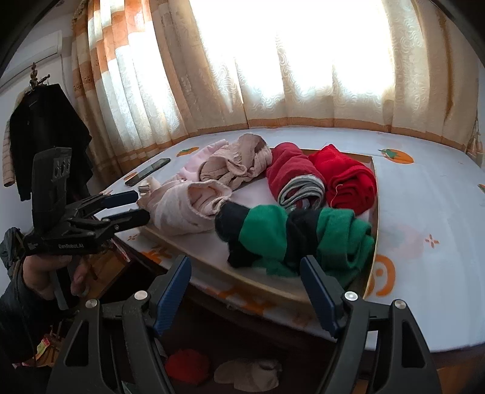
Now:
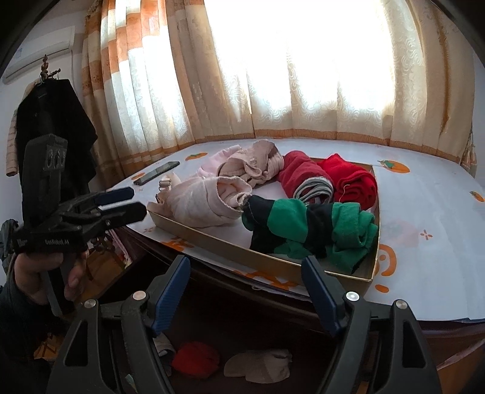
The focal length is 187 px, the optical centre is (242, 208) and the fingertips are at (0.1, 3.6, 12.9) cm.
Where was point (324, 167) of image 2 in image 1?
[316, 162]
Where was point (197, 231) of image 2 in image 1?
[171, 243]
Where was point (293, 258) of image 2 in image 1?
[272, 274]
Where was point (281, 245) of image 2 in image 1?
[260, 259]
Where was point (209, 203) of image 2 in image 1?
[181, 212]
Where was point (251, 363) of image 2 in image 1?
[239, 372]
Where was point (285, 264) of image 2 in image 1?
[259, 285]
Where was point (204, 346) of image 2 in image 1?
[195, 353]
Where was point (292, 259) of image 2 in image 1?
[271, 276]
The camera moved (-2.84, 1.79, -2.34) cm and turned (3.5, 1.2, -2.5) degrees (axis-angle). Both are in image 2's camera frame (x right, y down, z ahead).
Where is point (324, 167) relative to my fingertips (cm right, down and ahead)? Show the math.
Same point in image 1: (316, 162)
Lens distortion: too large to triangulate
Estimated depth ≈ 26.8 cm
Right of the camera ≈ 12.8 cm
Down from the camera ≈ -6.3 cm
Offset = (right, down, depth) - fingertips = (12.8, -6.3, 26.8) - (0.1, 3.6, 12.9) = (12.7, -9.9, 13.9) cm
Between the fingers? no
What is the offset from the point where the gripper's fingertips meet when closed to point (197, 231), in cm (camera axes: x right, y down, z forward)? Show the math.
Same point in image 1: (171, 243)
Lens distortion: too large to triangulate
Estimated depth ≈ 19.6 cm
Right of the camera = (x - centre x) × depth / focal length = (197 - 242) × 19.6 / 187 = -4.7 cm
Down from the camera = (y - centre y) × depth / focal length = (231 - 208) × 19.6 / 187 = 2.4 cm
Offset = (right, down, depth) - fingertips = (-4.7, 2.4, 19.6) - (0.1, 3.6, 12.9) = (-4.8, -1.2, 6.7) cm
Between the fingers? no
